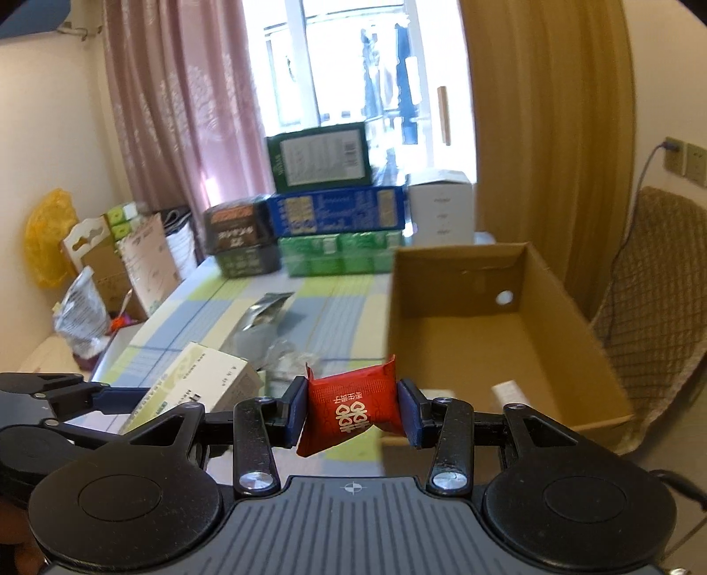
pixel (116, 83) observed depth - 128.8 cm
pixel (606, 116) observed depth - 55.7 cm
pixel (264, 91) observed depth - 139.2 cm
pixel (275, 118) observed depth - 151.8 cm
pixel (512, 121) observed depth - 63.0 cm
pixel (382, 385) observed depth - 13.1 cm
